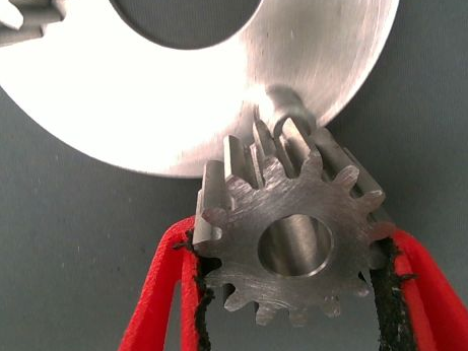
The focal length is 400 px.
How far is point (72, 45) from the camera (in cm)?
12.4
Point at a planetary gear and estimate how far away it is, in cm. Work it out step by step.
Position in the image: (295, 252)
Opposite edges: (225, 145), (339, 296)
Apparent size = √((339 − 225)² + (296 − 145)²) = 189 px
True size ≈ 4.2 cm
Depth = focal length × true size ÷ apparent size = 400 × 4.2 ÷ 189 = 8.9 cm
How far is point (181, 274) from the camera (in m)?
0.081
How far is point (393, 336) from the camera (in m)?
0.076
